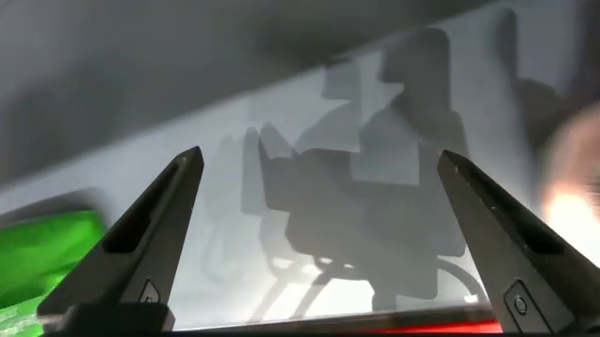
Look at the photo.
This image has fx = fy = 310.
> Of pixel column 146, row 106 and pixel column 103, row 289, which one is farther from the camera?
pixel column 146, row 106
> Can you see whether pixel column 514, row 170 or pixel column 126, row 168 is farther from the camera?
pixel column 126, row 168
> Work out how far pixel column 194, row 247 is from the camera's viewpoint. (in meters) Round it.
approximately 0.18 m
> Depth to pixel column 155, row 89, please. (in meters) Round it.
approximately 0.20 m
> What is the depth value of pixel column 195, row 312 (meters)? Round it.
approximately 0.18 m
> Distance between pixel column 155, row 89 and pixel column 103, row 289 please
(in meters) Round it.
approximately 0.17 m
